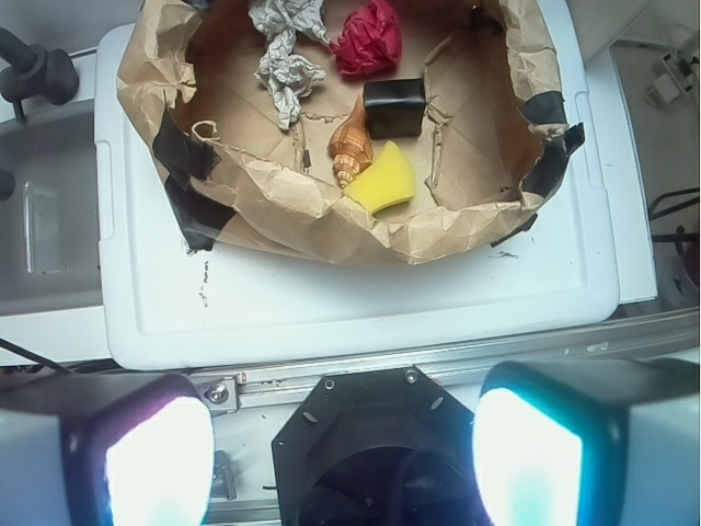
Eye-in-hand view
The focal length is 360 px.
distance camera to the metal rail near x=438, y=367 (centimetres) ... 28.1
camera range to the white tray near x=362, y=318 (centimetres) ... 28.3
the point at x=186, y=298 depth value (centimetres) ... 28.6
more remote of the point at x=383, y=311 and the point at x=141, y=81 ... point at x=383, y=311
